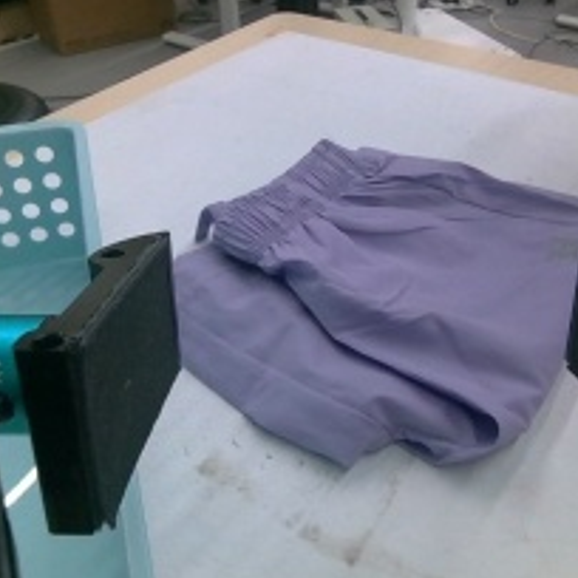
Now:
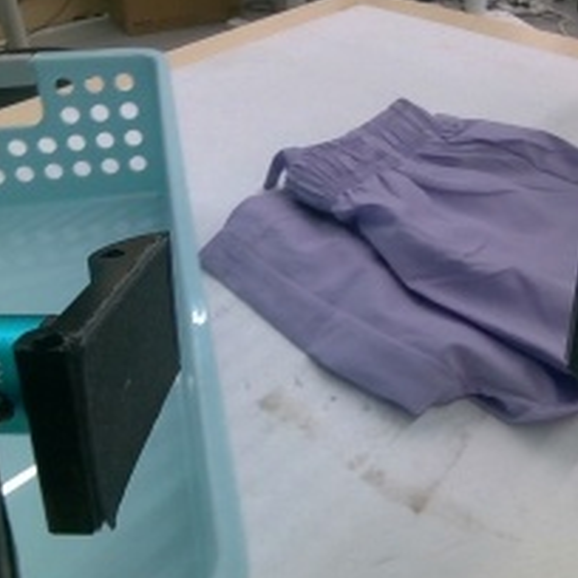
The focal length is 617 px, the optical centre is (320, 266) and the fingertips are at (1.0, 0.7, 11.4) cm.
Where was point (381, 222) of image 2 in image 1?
[305, 276]
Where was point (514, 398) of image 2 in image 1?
[436, 442]
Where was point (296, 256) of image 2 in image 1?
[227, 315]
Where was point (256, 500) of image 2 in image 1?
[199, 570]
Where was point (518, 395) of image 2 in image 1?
[440, 439]
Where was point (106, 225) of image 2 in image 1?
[41, 291]
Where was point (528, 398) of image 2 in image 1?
[449, 441]
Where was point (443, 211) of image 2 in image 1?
[367, 254]
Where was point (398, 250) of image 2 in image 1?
[322, 303]
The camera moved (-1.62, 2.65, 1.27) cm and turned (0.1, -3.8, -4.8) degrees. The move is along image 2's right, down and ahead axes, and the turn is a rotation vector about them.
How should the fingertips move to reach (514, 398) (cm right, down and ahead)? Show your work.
In image 1: (436, 442)
Lens distortion: small
Corrected for the turn = (436, 442) rotated by (-0.1, 3.8, 4.8) degrees = (463, 457)
Disparity in y = 457 - 398 = 59 px
Pixels from centre = 457 - 266 = 191 px
Depth = (focal length * move down - pixels from centre * move ahead) / disparity = (617 * 2.65 - 191 * 1.27) / 59 = (1635.05 - 242.57) / 59 = 1392.48 / 59 = 23.6 cm
Right of the camera = (x - centre x) * depth / focal length = (514 - 320) * 23.6 / 617 = 7.4 cm
Down from the camera = (y - centre y) * depth / focal length = (398 - 266) * 23.6 / 617 = 5.0 cm
Offset = (right, down, depth) - fingertips = (7.4, 5.0, 23.6) - (1.0, 0.7, 11.4) = (6.4, 4.3, 12.2) cm
Between the fingers? no
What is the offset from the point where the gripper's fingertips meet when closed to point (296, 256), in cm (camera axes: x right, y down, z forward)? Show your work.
In image 1: (227, 315)
Lens distortion: small
Corrected for the turn = (227, 315) rotated by (-0.1, 3.8, 4.8) degrees = (265, 310)
Disparity in y = 310 - 256 = 54 px
Pixels from centre = 310 - 266 = 44 px
Depth = (focal length * move down - pixels from centre * move ahead) / disparity = (617 * 2.65 - 44 * 1.27) / 54 = (1635.05 - 55.88) / 54 = 1579.17 / 54 = 29.2 cm
Right of the camera = (x - centre x) * depth / focal length = (296 - 320) * 29.2 / 617 = -1.1 cm
Down from the camera = (y - centre y) * depth / focal length = (256 - 266) * 29.2 / 617 = -0.5 cm
Offset = (right, down, depth) - fingertips = (-1.1, -0.5, 29.2) - (1.0, 0.7, 11.4) = (-2.1, -1.2, 17.8) cm
Between the fingers? no
